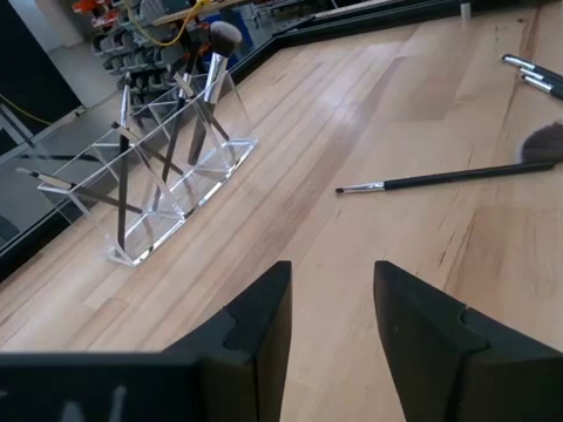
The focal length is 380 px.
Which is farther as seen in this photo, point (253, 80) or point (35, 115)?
point (35, 115)

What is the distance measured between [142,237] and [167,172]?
6.0cm

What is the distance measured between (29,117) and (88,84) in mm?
797

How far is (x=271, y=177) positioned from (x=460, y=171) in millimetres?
156

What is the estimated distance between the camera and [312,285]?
0.740 ft

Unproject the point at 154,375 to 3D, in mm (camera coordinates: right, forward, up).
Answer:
(-12, 35, -15)

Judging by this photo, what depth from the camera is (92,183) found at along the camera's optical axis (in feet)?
0.919

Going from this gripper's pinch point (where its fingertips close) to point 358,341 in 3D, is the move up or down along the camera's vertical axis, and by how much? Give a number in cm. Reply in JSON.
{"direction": "down", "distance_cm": 4.5}

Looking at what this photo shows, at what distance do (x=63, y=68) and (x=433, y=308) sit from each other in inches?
203.15

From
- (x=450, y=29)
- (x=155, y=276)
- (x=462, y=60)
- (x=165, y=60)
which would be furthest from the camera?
(x=165, y=60)

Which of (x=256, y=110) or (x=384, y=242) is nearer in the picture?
(x=384, y=242)

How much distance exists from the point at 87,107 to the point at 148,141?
489.8 centimetres

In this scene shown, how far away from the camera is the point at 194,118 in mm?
341

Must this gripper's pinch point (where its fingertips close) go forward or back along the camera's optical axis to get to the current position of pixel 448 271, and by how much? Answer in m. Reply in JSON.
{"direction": "forward", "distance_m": 0.089}

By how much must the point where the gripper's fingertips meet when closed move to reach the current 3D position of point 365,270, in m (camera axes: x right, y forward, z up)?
(0.034, 0.111, -0.015)

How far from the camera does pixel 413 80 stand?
38.4cm

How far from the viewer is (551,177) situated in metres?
0.220

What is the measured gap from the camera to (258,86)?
0.545 meters

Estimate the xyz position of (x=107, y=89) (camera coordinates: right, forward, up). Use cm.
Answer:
(-207.9, 464.2, 145.3)

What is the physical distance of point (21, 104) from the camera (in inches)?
154.82

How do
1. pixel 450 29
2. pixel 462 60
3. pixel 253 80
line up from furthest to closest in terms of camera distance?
pixel 253 80, pixel 450 29, pixel 462 60

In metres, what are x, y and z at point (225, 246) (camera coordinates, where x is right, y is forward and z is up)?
(-0.041, 0.285, -0.027)

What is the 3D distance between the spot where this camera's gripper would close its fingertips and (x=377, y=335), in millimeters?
93

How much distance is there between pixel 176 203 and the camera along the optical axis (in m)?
0.357

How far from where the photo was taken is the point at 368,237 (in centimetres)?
23.9

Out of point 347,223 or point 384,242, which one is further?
point 347,223

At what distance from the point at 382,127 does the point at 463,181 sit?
11.0cm
